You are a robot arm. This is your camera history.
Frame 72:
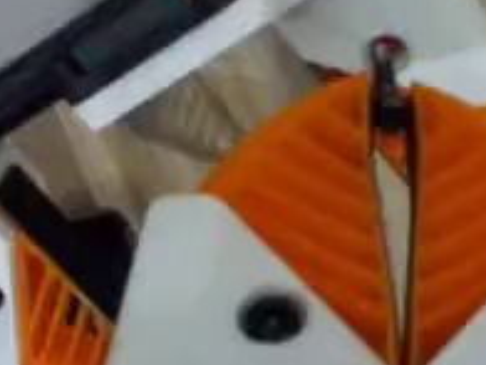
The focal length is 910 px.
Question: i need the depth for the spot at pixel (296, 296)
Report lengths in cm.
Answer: 12.3 cm

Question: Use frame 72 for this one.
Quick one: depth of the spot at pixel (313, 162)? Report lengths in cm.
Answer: 15.1 cm

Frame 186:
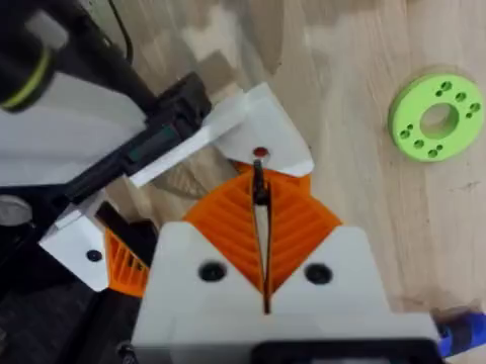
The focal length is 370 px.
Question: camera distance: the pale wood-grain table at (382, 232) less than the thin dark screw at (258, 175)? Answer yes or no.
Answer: no

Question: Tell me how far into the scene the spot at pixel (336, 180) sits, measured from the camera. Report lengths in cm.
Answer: 41.6 cm

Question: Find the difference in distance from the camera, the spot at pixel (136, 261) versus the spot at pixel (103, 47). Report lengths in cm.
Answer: 6.5 cm

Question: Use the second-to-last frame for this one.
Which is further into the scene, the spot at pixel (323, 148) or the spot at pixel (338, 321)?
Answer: the spot at pixel (323, 148)

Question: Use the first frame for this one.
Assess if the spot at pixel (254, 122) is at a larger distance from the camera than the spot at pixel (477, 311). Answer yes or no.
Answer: yes

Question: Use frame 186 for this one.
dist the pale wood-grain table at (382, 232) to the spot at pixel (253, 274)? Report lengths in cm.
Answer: 34.6 cm

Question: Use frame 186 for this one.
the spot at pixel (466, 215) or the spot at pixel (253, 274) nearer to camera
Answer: the spot at pixel (253, 274)

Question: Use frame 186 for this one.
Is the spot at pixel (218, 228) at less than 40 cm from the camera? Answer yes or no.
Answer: yes

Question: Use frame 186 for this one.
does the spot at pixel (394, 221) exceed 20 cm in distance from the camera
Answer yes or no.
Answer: yes

